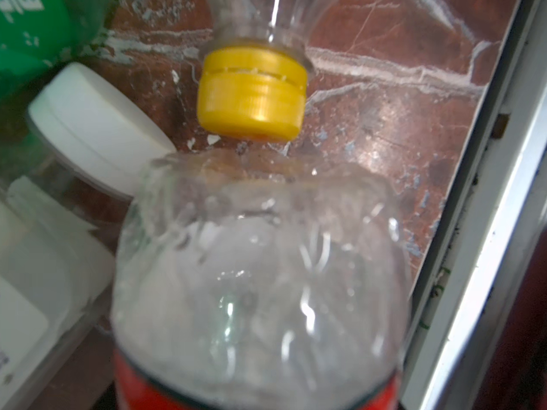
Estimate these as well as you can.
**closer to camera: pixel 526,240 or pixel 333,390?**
pixel 333,390

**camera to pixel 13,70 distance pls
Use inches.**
2.6

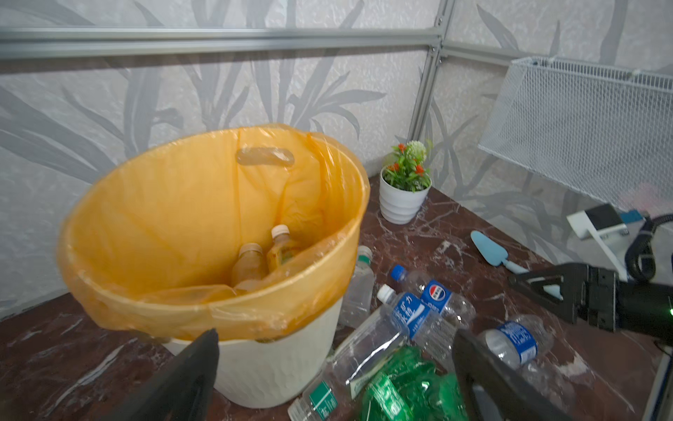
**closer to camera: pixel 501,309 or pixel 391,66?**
pixel 501,309

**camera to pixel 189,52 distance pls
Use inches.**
15.0

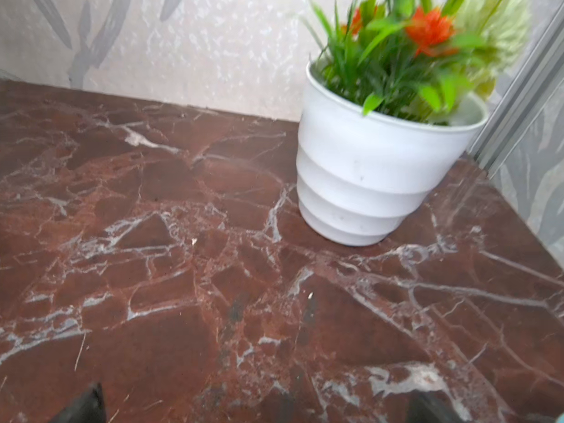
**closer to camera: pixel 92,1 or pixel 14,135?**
pixel 14,135

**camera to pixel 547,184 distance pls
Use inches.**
16.2

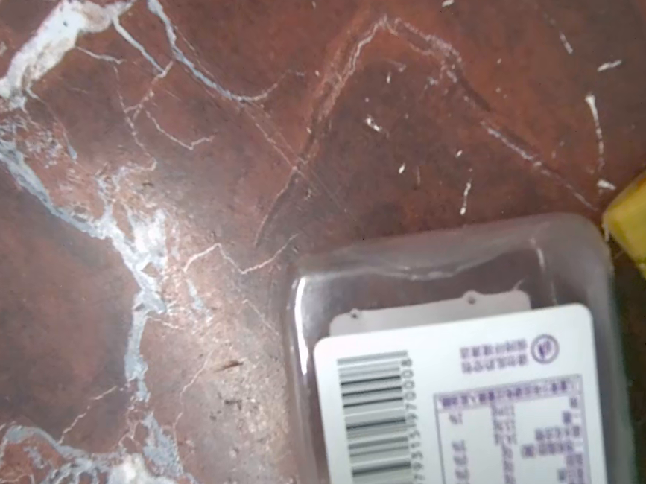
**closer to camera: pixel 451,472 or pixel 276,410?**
pixel 451,472

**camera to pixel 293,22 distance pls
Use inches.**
5.4

